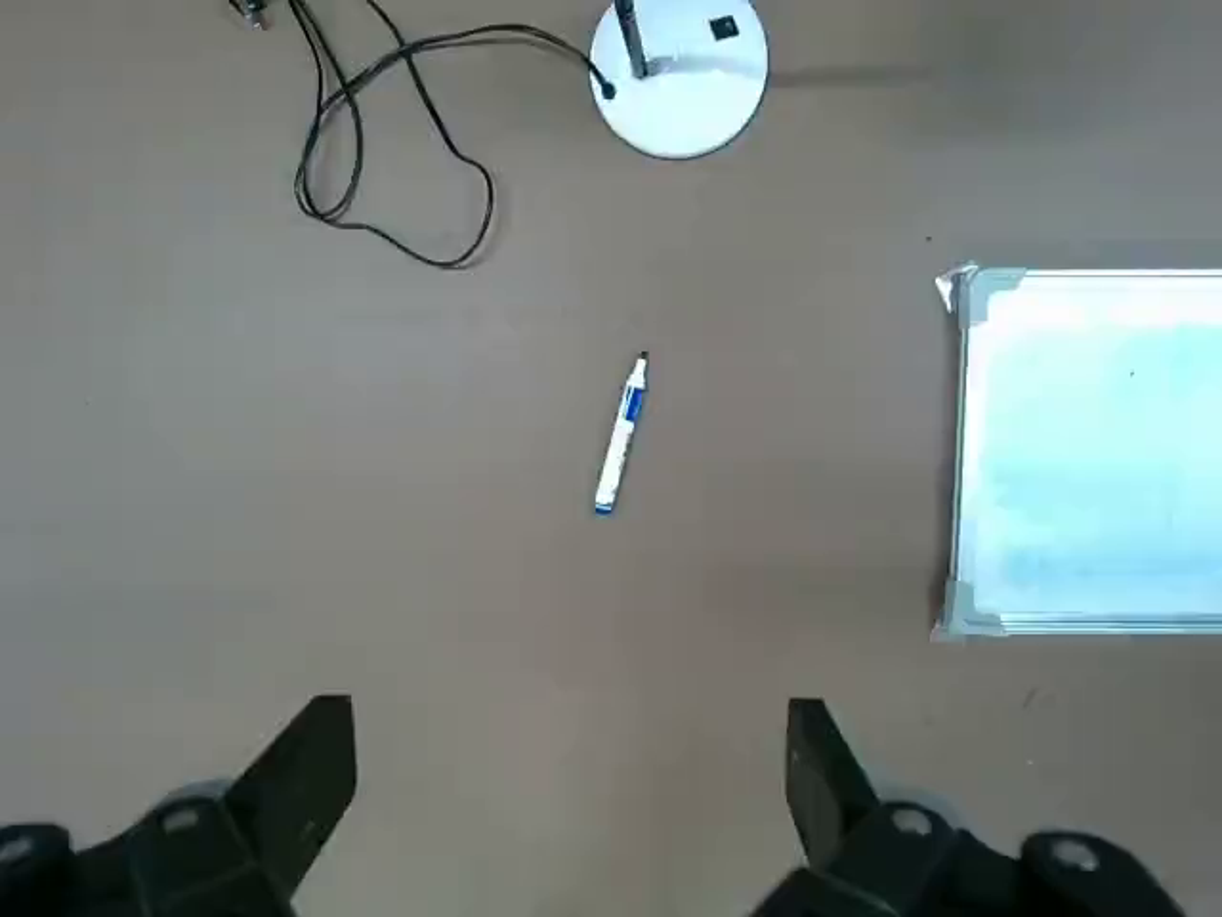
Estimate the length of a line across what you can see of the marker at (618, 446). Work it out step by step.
Actual span: about 13.7 cm
Edges: (600, 515), (644, 353)
Span in pixels = sqrt((644 - 600)^2 + (515 - 353)^2) = 168 px
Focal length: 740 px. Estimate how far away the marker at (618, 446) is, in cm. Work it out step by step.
Distance = focal length * actual span / span in pixels = 740 * 13.7 / 168 = 60.3 cm
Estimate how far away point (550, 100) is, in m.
0.592
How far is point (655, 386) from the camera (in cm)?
61.0
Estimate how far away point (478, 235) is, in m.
0.604
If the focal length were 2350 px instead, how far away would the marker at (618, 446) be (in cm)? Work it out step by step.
Distance = focal length * actual span / span in pixels = 2350 * 13.7 / 168 = 191.6 cm
